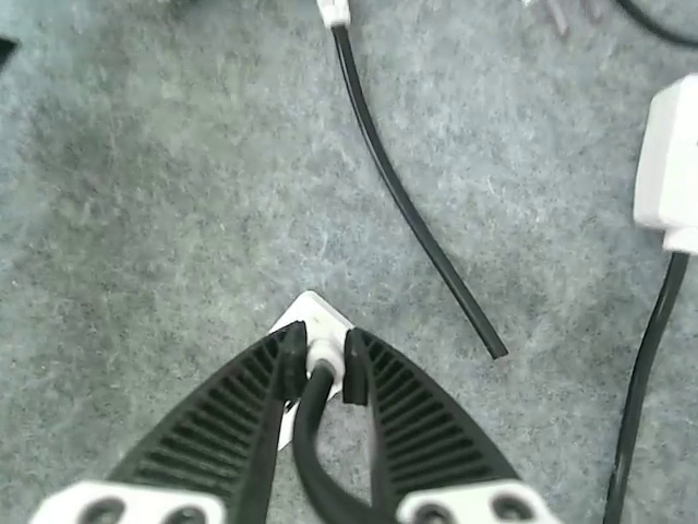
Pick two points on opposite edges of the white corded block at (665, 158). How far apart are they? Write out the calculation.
True size ≈ 5.5 cm
Edge pixels: (665, 88), (665, 249)
Apparent size = 249 - 88 = 161 px
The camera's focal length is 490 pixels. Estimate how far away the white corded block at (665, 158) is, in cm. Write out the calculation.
Depth = focal length × true size / apparent size = 490 × 5.5 / 161 = 16.7 cm
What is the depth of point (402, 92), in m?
0.179
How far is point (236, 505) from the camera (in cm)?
7.6
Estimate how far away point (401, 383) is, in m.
0.109
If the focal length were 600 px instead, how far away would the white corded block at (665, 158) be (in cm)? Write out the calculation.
Depth = focal length × true size / apparent size = 600 × 5.5 / 161 = 20.5 cm
